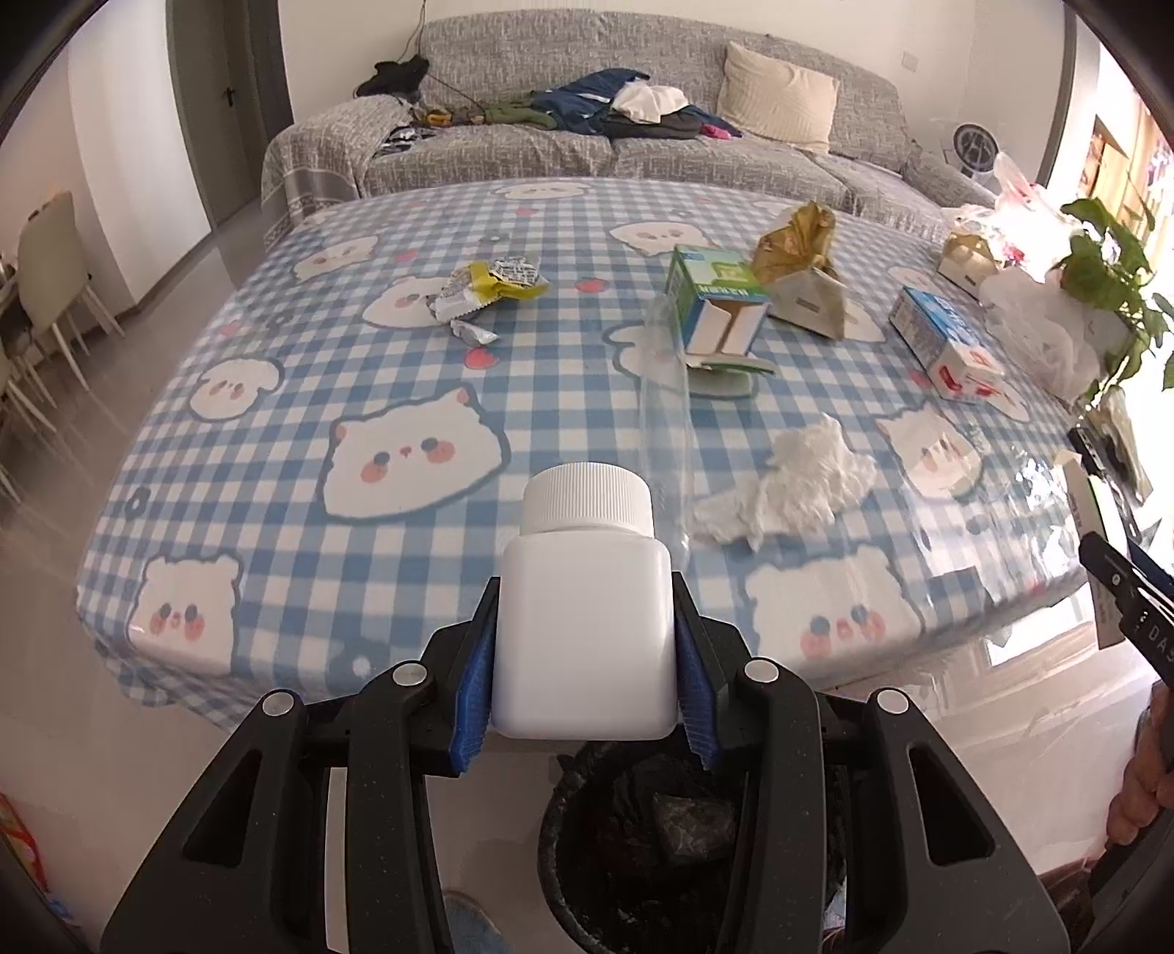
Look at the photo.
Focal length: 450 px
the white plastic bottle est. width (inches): 1.5
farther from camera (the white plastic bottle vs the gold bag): gold bag
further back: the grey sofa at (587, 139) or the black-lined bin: grey sofa
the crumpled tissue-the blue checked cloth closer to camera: crumpled tissue
